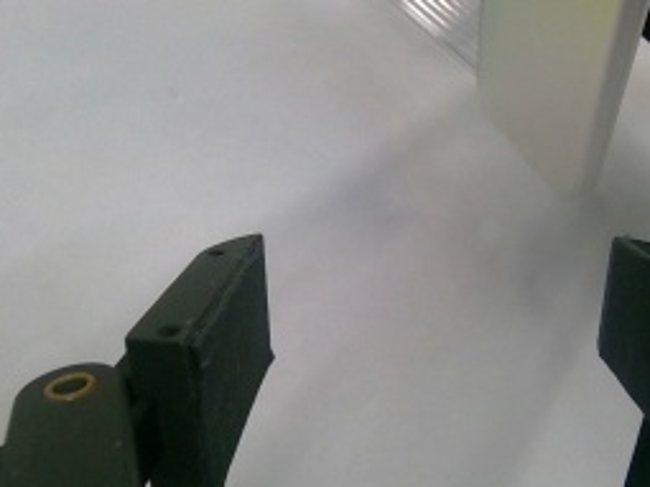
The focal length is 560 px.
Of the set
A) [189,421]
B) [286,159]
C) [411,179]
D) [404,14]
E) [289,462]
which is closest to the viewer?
[189,421]

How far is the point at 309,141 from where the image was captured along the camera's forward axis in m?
0.253

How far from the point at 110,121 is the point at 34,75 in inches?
1.23

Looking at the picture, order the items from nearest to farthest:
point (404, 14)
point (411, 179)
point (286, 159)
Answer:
point (286, 159) < point (411, 179) < point (404, 14)

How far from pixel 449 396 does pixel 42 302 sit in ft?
0.473

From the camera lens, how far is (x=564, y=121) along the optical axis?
0.604 feet

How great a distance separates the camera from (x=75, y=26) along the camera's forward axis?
0.238 metres

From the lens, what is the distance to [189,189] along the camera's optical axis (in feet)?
0.710

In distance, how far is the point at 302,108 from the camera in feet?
0.860

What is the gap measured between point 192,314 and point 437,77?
275 mm

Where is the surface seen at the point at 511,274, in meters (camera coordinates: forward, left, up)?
(0.257, -0.089, -0.015)

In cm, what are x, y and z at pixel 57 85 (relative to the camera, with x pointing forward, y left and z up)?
(22.0, 9.9, 5.9)

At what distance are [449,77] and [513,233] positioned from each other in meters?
0.106

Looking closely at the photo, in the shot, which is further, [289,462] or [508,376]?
[508,376]

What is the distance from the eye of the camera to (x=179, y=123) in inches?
9.11

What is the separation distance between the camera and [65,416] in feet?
0.213

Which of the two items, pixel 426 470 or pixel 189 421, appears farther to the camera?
pixel 426 470

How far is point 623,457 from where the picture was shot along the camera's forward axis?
0.225 metres

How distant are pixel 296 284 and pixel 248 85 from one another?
0.331ft

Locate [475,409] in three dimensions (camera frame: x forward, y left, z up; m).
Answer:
(0.211, -0.059, -0.065)

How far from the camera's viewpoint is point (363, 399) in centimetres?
19.6

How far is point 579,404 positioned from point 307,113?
0.180 m

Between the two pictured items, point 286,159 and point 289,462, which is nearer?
point 289,462
